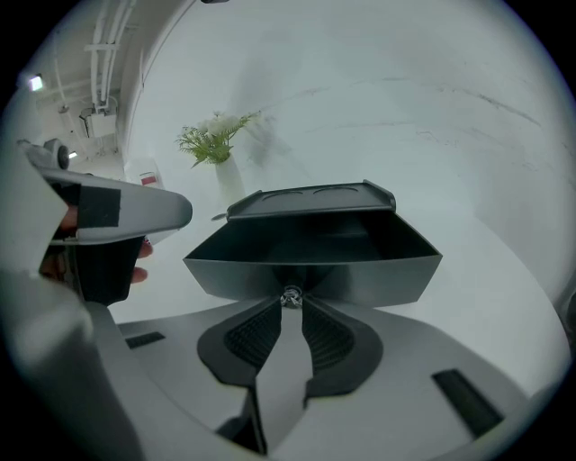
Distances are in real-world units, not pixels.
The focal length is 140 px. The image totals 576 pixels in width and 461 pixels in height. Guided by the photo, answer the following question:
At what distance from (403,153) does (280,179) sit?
0.317m

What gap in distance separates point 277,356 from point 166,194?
0.163 metres

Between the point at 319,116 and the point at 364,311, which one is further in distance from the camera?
the point at 319,116

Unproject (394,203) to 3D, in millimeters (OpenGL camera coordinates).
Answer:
(121, 31, -134)

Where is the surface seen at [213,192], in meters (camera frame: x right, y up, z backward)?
(-0.341, 0.168, -0.553)

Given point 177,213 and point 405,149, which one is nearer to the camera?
point 177,213

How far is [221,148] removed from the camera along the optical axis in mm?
283

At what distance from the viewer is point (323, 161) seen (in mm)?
307

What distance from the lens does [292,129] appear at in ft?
0.977

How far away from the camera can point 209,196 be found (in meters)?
0.586

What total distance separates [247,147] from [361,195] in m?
0.373

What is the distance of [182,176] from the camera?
63.6 cm

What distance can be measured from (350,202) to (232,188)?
30.5 centimetres

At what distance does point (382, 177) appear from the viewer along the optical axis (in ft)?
0.858

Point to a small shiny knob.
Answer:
(291, 296)

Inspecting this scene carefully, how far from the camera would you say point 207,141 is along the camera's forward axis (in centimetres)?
26.2

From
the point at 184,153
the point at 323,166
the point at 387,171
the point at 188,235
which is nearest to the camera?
the point at 387,171

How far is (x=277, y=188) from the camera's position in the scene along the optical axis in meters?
0.400
